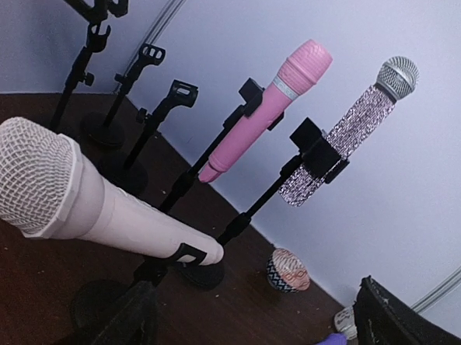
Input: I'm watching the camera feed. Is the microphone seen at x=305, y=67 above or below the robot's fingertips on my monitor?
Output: Above.
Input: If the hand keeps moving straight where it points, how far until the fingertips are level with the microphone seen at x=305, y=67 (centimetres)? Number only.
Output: 22.5
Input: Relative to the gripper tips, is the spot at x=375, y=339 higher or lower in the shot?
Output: Lower.
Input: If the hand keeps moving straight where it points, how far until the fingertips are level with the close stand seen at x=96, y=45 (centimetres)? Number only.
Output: 33.1
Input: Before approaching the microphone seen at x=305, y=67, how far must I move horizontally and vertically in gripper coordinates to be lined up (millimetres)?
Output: right 55; up 67
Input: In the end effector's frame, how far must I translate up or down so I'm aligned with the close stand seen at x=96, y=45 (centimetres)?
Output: up 11.2
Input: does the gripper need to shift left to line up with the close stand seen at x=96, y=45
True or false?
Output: True.
